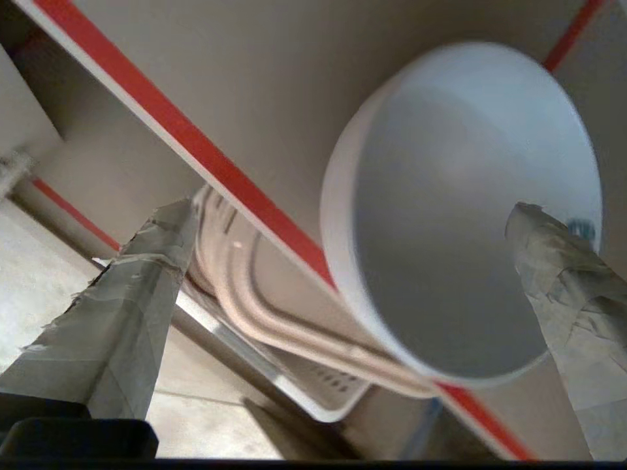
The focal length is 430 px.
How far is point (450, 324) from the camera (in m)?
0.161
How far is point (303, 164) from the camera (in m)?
0.181
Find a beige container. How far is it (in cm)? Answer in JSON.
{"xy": [278, 307], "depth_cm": 28.7}
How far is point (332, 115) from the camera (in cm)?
18.6
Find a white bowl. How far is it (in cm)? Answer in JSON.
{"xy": [464, 142], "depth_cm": 18.0}
